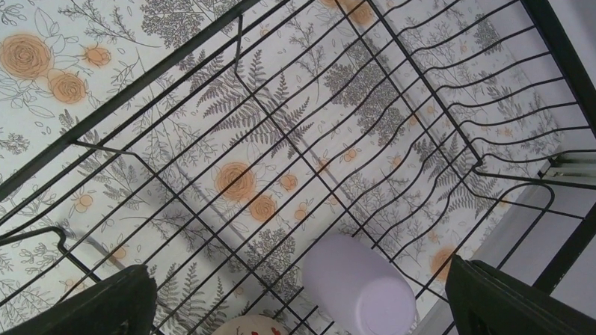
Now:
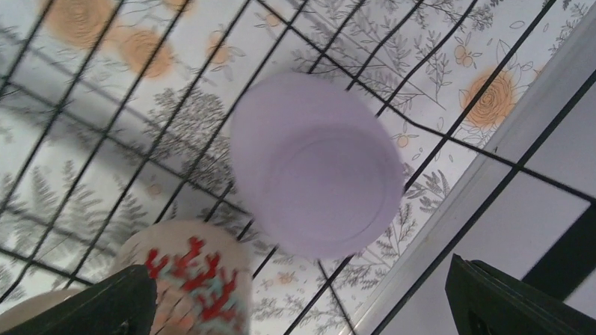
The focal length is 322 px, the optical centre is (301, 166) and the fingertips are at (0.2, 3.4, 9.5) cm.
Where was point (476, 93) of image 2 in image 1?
[442, 263]
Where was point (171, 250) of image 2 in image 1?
[266, 334]
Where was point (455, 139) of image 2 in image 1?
[429, 289]
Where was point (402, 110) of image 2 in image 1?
[398, 264]
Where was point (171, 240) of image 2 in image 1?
[263, 328]
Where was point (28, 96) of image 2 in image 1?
[200, 227]
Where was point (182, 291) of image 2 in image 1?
out of view
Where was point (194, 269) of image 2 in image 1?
out of view
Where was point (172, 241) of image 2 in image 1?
[264, 329]
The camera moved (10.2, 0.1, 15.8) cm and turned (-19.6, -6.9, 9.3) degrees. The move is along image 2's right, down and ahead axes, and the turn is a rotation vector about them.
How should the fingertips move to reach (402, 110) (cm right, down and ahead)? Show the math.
In image 1: (398, 264)
Lens distortion: small
Without the rotation = (398, 264) rotated by (19.6, 6.9, -9.3) degrees = (444, 133)
Shift in x = 444 − 402 = 42 px
Pixels from centre = 444 − 301 = 143 px
Depth = (focal length × move right − pixels from centre × move ahead) / shift = (322 × 10.2 − 143 × 15.8) / 42 = (3284.4 − 2259.4) / 42 = 1025 / 42 = 24.4 cm
Right of the camera = (x − centre x) × depth / focal length = (402 − 301) × 24.4 / 322 = 7.7 cm
Down from the camera = (y − centre y) × depth / focal length = (110 − 166) × 24.4 / 322 = -4.2 cm
Offset = (right, down, depth) − fingertips = (7.7, -4.2, 24.4) − (0.2, 3.4, 9.5) = (7.5, -7.6, 14.9) cm
If I closed now, would that point be between the fingertips? no
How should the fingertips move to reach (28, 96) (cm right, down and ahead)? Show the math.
In image 1: (200, 227)
Lens distortion: small
Without the rotation = (200, 227) rotated by (19.6, 6.9, -9.3) degrees = (244, 128)
Shift in x = 244 − 28 = 216 px
Pixels from centre = 244 − 301 = -57 px
Depth = (focal length × move right − pixels from centre × move ahead) / shift = (322 × 10.2 − (-57) × 15.8) / 216 = (3284.4 − (-900.6)) / 216 = 4185 / 216 = 19.4 cm
Right of the camera ≈ -16.7 cm
Down from the camera ≈ -4.3 cm
Offset = (right, down, depth) − fingertips = (-16.7, -4.3, 19.4) − (0.2, 3.4, 9.5) = (-16.9, -7.7, 9.9) cm
If I closed now, would that point be between the fingertips? no
